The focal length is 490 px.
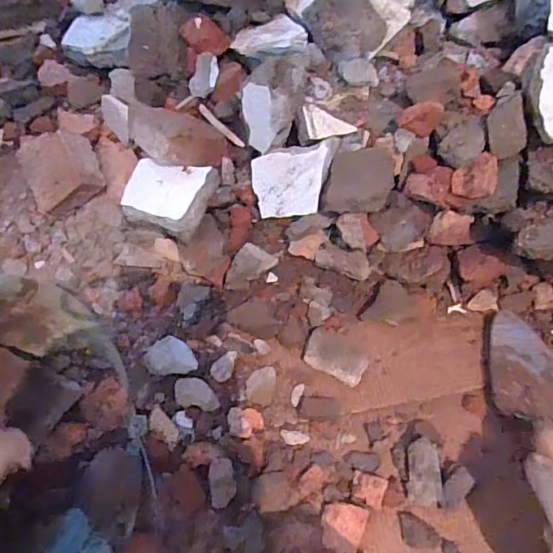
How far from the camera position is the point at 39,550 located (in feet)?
1.448

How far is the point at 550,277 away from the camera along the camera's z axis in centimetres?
61.0

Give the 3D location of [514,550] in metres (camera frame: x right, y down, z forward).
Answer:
(0.245, 0.282, 0.503)

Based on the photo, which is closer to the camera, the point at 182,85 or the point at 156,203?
the point at 156,203

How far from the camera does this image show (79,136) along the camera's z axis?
0.605 metres

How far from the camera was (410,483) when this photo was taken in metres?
0.519

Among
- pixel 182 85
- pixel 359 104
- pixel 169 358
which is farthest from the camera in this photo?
pixel 182 85

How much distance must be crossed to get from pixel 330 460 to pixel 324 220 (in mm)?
274

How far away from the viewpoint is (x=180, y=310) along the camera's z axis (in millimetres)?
606

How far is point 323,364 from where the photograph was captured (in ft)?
1.874

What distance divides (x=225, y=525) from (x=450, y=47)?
2.005 feet

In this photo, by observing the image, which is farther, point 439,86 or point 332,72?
point 332,72

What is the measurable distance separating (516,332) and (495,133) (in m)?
0.234

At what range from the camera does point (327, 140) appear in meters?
0.562

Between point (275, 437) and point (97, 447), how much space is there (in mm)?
188

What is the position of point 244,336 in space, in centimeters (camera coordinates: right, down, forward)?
(-3.9, 7.4, 59.6)

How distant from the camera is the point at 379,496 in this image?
509mm

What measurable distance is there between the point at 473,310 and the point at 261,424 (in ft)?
1.003

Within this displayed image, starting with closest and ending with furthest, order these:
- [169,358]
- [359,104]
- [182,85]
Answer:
[169,358] → [359,104] → [182,85]

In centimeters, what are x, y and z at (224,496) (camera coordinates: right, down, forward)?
(-5.3, 22.2, 49.2)

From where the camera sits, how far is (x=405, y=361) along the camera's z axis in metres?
0.594

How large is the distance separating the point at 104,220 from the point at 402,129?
391 mm

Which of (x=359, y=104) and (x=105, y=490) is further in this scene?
(x=359, y=104)
